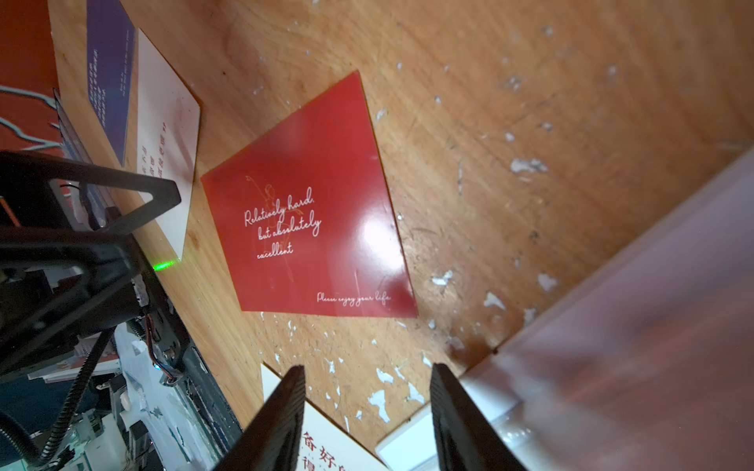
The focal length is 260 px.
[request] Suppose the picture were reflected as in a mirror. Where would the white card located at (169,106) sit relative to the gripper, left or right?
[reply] right
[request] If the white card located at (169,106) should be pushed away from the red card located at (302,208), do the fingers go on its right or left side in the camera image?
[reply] right
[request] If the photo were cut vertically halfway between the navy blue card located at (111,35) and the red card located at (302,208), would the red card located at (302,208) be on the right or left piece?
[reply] right
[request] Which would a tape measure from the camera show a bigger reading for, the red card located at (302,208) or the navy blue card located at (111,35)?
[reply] the navy blue card
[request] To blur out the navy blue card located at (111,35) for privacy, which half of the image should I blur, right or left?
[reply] left
